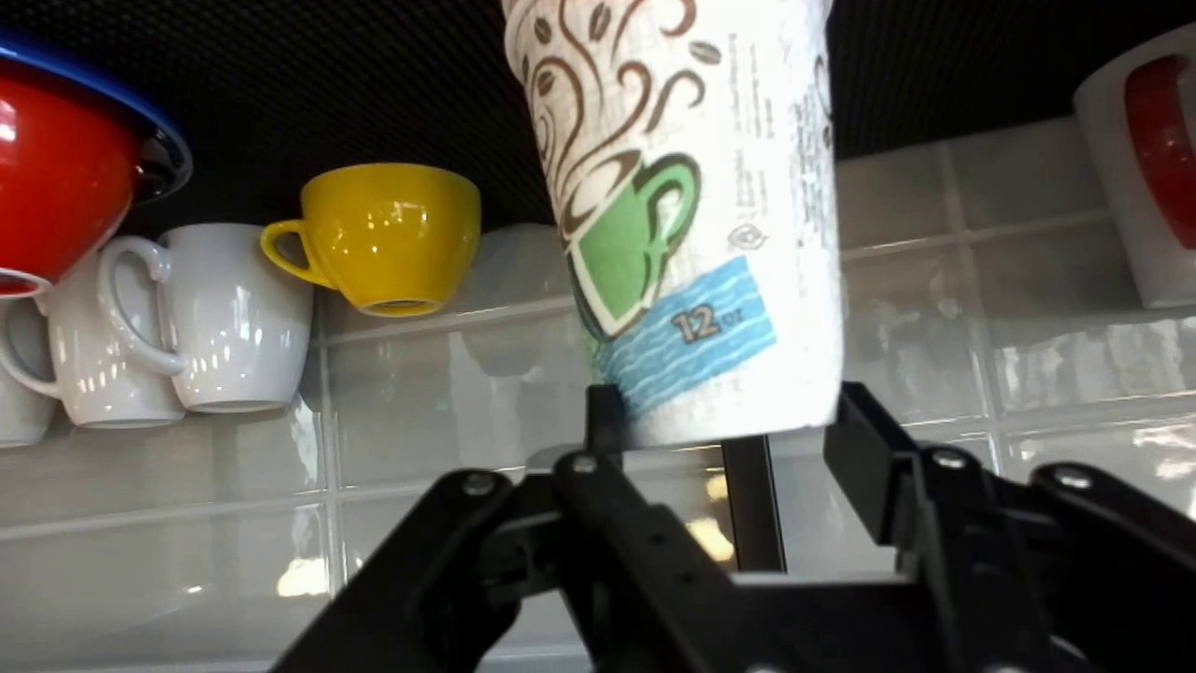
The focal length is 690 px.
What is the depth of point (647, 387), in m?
0.154
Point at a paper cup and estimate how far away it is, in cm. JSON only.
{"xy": [678, 87], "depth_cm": 14.1}
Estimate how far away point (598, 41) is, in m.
0.144
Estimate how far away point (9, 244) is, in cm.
21.2
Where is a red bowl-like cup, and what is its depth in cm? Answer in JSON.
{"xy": [68, 136], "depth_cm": 21.6}
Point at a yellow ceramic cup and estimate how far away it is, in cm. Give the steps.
Position in the image: (388, 230)
Edges: (304, 186), (465, 272)
Apparent size = sqrt((465 - 304)**2 + (272 - 186)**2) = 183 px
Physical size ~ 8.8 cm
Distance = focal length * physical size / apparent size = 690 * 8.8 / 183 = 33.2 cm
